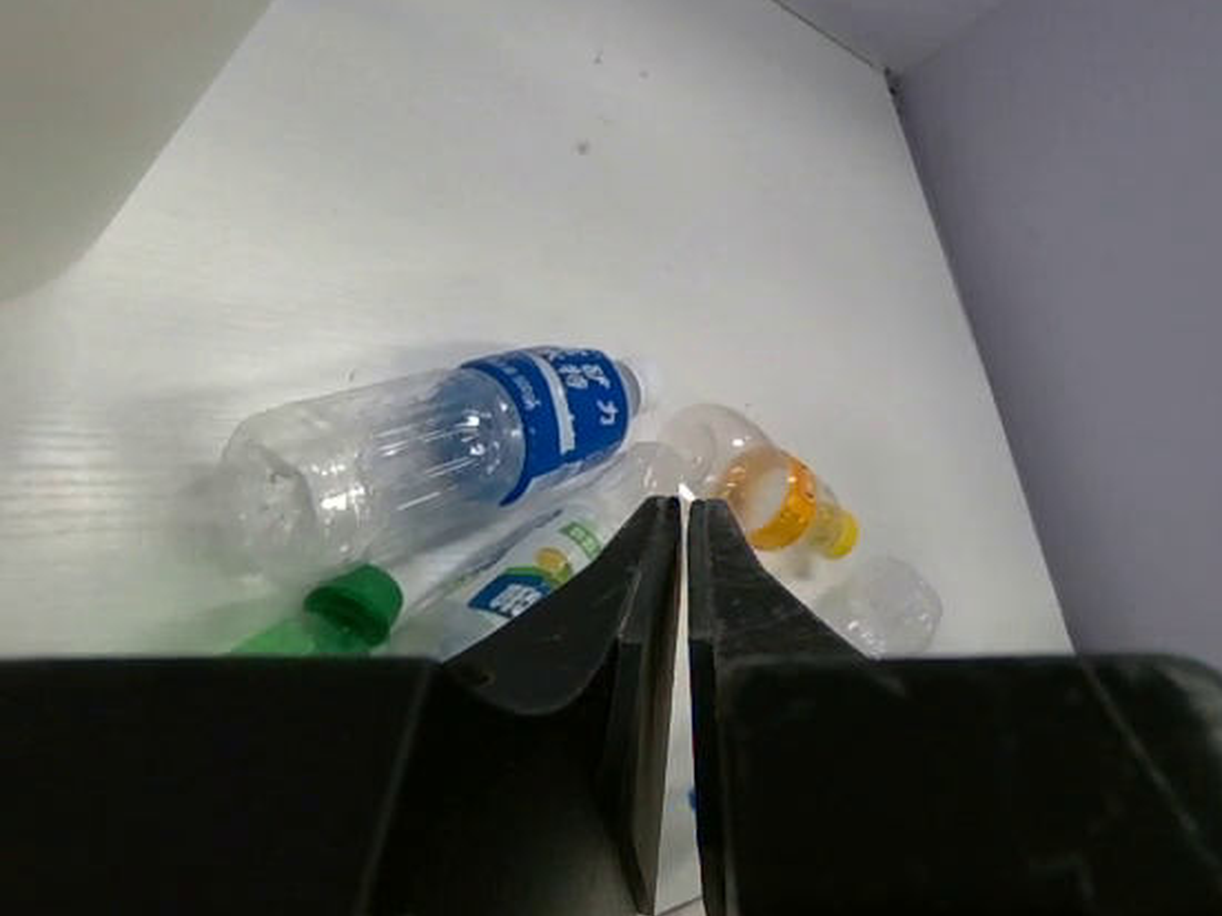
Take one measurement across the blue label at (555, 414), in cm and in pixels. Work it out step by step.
Real size ≈ 5.5 cm
Edges: (537, 350), (572, 473)
Size in pixels = √((572 - 537)² + (473 - 350)²) = 128 px
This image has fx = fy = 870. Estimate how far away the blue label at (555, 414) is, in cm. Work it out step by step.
Depth = focal length · real size / size in pixels = 870 · 5.5 / 128 = 37.4 cm
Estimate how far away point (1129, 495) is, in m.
0.812
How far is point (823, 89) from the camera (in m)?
0.833
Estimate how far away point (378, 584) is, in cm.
31.6
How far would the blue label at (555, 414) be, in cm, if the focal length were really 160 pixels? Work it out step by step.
Depth = focal length · real size / size in pixels = 160 · 5.5 / 128 = 6.9 cm
